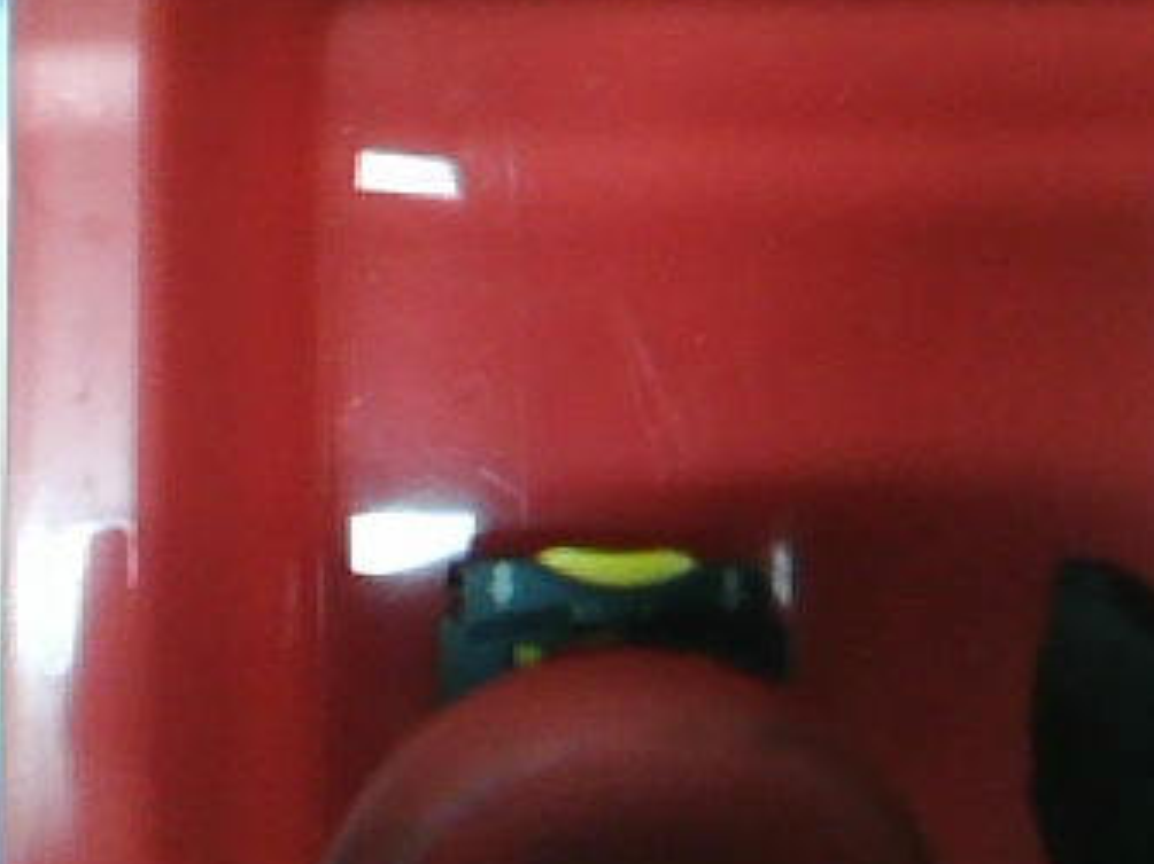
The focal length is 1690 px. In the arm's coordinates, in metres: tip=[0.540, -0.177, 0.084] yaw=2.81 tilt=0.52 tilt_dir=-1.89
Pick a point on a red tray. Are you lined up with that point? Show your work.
Red tray: pixel (893, 266)
Where the gripper would land: (545, 708)
Offset right in the image ≈ 0.036 m
Offset up in the image ≈ 0.038 m
Image right, in the arm's axes = (cos(yaw), sin(yaw)) = (cos(2.81), sin(2.81)) = (-0.946, 0.326)
Image up, in the arm's axes = (-sin(yaw), cos(yaw)) = (-0.326, -0.946)
Move = offset right × image right + offset up × image up = 0.036 × (-0.946, 0.326) + 0.038 × (-0.326, -0.946) = (-0.046, -0.024) m
Target = tip + move = (0.540, -0.177) + (-0.046, -0.024) = (0.494, -0.201) m
Distance to move = √((-0.046)² + (-0.024)²) = 0.052 m
Lined up (within 0.02 m)? 0.052 ≥ 0.02, so no
